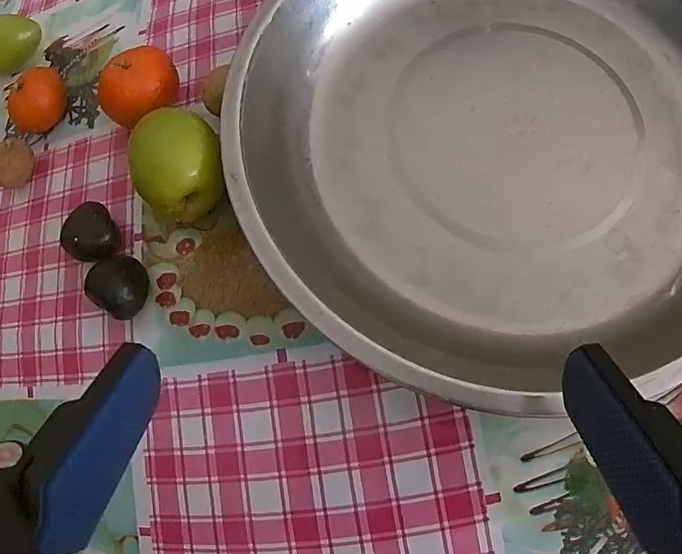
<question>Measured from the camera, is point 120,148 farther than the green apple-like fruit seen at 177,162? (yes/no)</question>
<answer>Yes.</answer>
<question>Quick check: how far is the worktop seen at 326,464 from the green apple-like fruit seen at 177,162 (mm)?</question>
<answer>Around 120mm.</answer>
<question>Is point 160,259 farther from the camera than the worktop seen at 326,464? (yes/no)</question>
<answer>Yes.</answer>
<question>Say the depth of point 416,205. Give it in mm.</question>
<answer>Around 190mm.</answer>
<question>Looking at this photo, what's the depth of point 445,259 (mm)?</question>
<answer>Around 182mm.</answer>
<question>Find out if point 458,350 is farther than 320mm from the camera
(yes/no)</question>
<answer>No.</answer>
